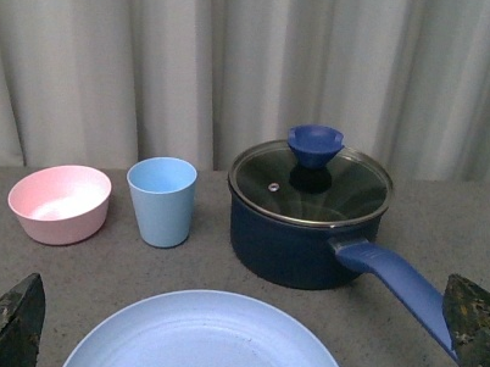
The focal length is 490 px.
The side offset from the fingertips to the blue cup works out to 4.6 cm to the left.
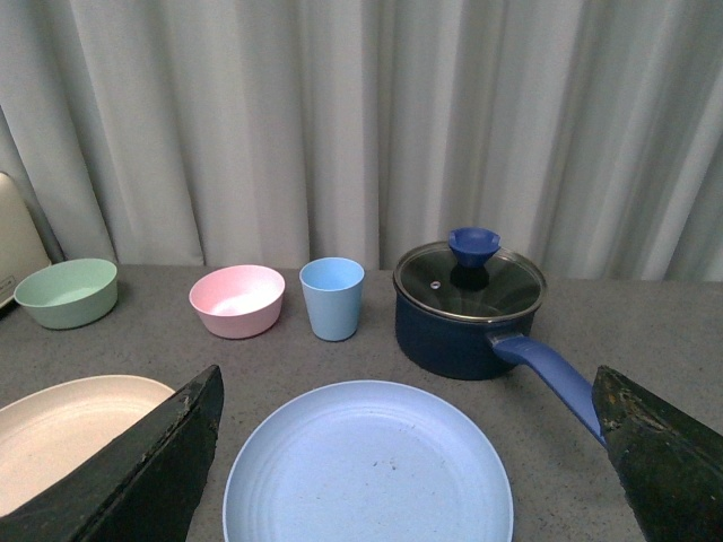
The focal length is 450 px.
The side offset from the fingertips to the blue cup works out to 4.8 cm to the left.
